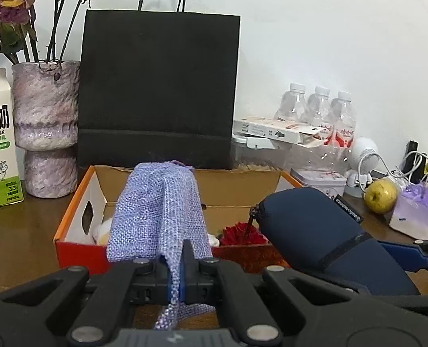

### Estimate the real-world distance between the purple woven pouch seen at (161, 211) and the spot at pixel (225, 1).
about 20.5 inches

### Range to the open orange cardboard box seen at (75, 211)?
about 12.5 inches

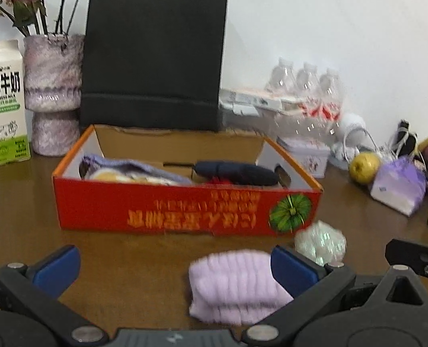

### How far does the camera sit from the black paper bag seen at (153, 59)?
about 19.5 inches

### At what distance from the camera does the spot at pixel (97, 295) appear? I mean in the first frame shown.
about 2.8 inches

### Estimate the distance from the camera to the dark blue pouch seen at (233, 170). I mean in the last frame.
about 16.5 inches

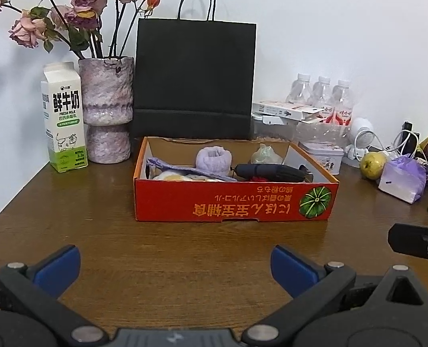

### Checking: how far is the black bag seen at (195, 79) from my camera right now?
about 24.0 inches

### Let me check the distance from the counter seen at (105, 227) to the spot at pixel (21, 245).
about 5.2 inches

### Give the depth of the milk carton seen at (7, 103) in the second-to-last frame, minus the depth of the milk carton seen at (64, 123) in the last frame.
-4.9 inches

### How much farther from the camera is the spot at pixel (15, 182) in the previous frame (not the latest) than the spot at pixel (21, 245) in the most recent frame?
2.6 inches

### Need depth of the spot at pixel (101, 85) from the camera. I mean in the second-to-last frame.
about 19.6 inches

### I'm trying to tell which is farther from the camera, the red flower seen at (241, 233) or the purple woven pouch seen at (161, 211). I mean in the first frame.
the red flower

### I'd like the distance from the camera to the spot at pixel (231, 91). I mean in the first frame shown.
about 18.4 inches

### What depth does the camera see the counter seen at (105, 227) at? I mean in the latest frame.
about 16.6 inches

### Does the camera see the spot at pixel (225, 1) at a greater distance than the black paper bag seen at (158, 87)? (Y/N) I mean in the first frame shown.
Y

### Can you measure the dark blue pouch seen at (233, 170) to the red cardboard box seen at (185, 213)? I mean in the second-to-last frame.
about 4.3 inches

